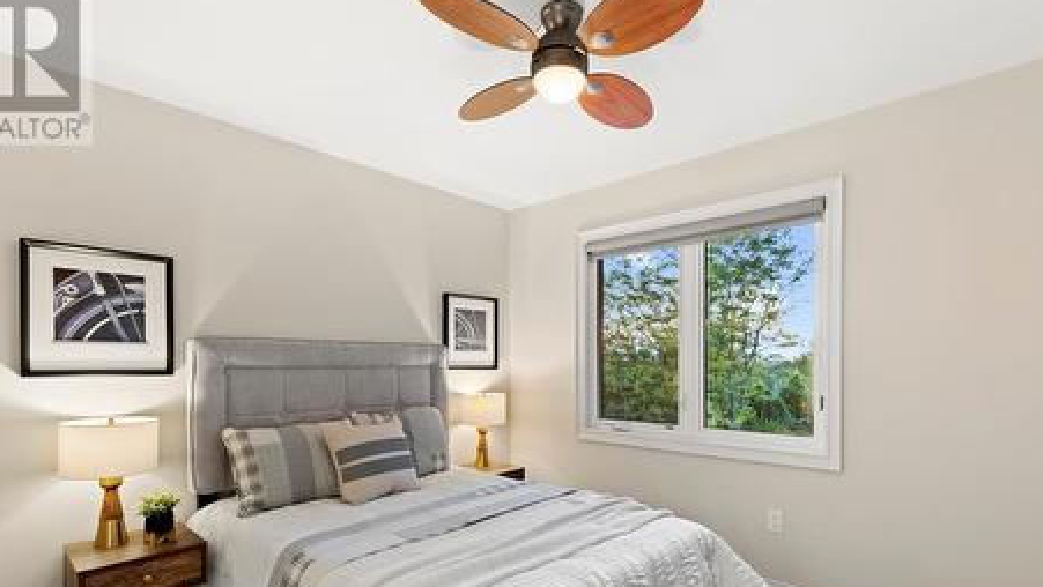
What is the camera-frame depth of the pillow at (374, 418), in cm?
300.6
